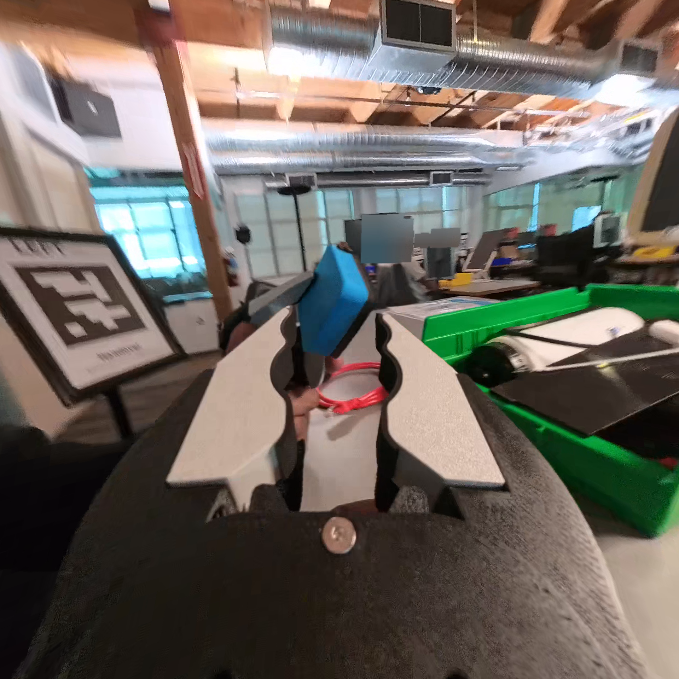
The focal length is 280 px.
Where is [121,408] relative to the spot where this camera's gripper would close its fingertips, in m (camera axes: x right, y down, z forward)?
(-0.448, 0.157, 0.435)

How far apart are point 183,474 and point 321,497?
181 mm

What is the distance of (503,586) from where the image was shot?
4.6 centimetres

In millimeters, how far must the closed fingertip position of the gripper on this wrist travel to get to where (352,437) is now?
178

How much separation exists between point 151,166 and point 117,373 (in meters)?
4.35

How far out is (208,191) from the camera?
2.73 meters

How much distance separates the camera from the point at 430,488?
66 millimetres

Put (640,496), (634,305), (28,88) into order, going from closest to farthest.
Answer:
(640,496)
(634,305)
(28,88)

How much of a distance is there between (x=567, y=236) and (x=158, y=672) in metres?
4.29

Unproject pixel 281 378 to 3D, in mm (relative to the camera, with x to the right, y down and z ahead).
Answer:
(-22, 15, 106)

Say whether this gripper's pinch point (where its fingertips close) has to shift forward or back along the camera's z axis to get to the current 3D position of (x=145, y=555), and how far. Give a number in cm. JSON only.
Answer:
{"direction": "back", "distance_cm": 10.2}

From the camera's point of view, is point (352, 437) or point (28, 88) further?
point (28, 88)

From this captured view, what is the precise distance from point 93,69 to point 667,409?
16.811 ft

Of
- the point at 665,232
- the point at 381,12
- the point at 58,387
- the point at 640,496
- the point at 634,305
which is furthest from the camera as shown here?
the point at 381,12

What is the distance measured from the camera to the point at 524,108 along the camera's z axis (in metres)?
4.33

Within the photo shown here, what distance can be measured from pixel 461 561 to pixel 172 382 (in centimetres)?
343.7

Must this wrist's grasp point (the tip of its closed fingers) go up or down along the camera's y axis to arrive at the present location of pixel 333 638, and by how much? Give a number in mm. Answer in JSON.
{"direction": "down", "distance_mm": 57}

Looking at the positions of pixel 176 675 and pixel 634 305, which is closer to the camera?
pixel 176 675

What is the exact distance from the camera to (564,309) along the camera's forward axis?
1.260 ft

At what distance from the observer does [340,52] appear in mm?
2249

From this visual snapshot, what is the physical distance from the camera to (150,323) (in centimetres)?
61.7

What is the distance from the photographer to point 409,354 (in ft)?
0.34

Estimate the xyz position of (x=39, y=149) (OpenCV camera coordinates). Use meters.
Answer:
(-2.763, -1.745, 2.620)

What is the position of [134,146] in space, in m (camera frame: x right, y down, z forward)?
(-2.546, -2.396, 3.545)

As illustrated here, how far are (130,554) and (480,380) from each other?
304 mm

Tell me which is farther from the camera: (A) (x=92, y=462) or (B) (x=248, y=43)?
(B) (x=248, y=43)

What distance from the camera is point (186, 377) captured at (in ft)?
10.03
